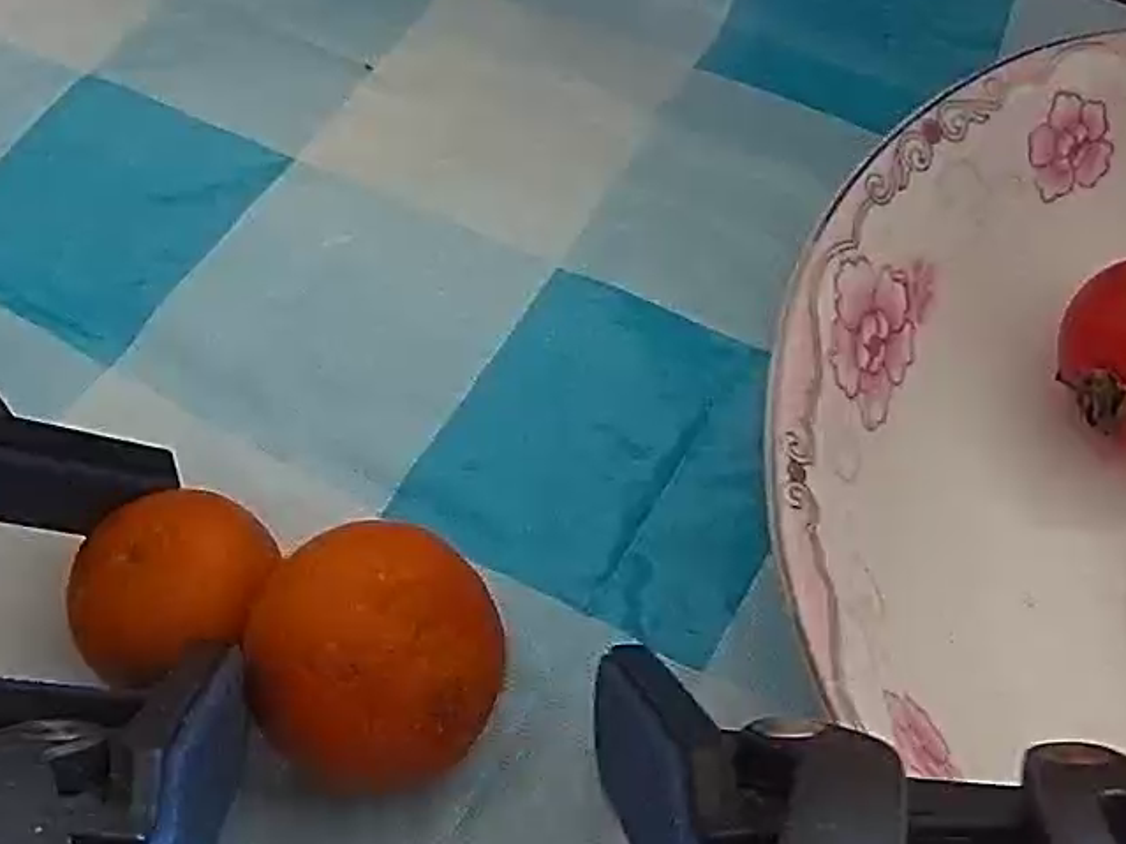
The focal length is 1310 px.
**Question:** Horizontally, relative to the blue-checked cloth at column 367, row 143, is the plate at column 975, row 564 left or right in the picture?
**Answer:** Right

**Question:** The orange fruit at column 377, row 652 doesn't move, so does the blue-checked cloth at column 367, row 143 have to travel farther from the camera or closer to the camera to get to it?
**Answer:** Closer

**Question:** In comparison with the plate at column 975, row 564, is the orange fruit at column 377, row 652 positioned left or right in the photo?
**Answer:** Left

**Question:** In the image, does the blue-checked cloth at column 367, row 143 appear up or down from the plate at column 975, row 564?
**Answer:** Up

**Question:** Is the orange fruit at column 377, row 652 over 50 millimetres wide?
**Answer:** No

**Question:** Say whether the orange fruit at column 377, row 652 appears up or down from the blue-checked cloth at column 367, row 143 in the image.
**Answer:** Down

